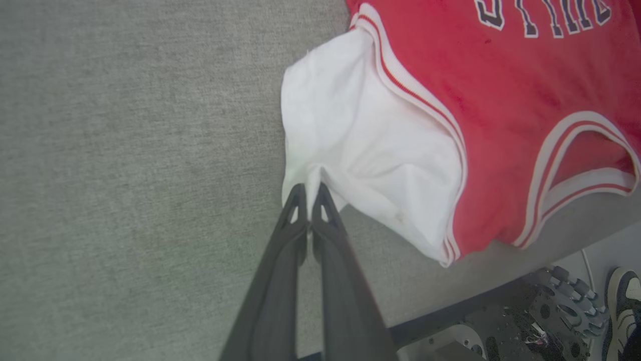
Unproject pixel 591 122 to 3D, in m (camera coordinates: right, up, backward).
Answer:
(0.210, 0.039, -0.180)

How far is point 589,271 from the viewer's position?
65.4 cm

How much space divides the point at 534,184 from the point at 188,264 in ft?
0.72

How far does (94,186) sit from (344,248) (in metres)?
0.12

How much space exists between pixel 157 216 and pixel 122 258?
0.03m

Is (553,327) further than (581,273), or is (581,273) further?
(581,273)

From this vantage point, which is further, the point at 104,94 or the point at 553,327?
the point at 553,327

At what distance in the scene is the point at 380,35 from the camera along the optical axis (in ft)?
0.46

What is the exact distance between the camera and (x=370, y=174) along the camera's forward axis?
0.14 meters

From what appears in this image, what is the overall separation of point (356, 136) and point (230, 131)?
6.8 cm

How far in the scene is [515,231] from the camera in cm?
16.2

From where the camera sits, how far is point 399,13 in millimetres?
147

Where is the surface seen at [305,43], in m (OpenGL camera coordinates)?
(-0.009, 0.074, -0.140)

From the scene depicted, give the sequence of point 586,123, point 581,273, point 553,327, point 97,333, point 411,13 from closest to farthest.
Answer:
point 97,333
point 411,13
point 586,123
point 553,327
point 581,273

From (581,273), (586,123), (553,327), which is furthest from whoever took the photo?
(581,273)

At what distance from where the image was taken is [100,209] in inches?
4.48

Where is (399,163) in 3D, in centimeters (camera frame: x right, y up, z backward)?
(4.4, 0.5, -13.6)

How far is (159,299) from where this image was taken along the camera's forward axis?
12.0 cm

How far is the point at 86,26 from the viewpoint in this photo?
0.383 feet

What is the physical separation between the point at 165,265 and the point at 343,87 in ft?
0.42

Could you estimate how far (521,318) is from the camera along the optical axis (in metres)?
0.41

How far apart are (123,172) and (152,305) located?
0.07 m
